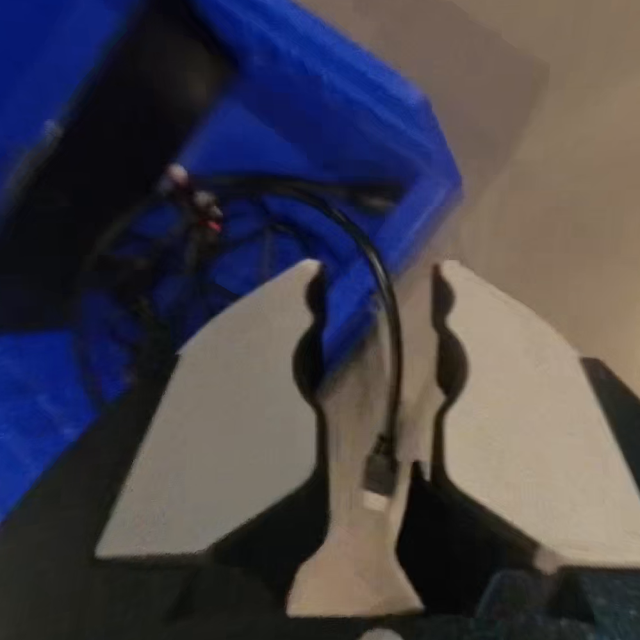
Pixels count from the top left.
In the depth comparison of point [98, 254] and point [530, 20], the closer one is point [530, 20].
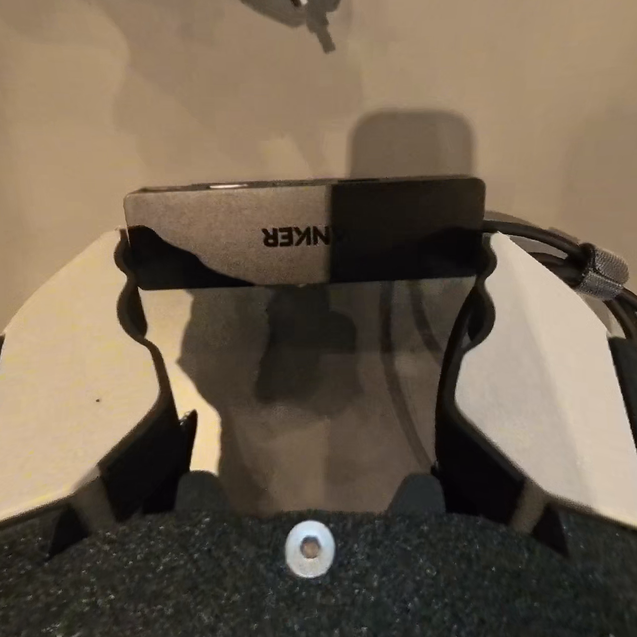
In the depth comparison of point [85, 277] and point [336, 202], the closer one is point [85, 277].
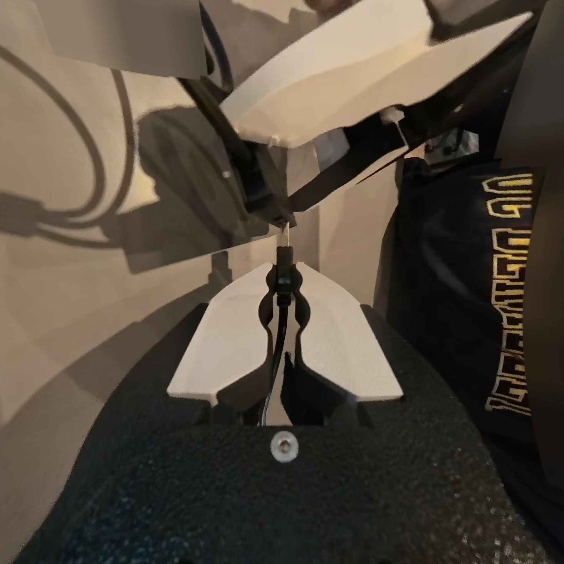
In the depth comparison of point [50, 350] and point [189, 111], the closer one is point [50, 350].
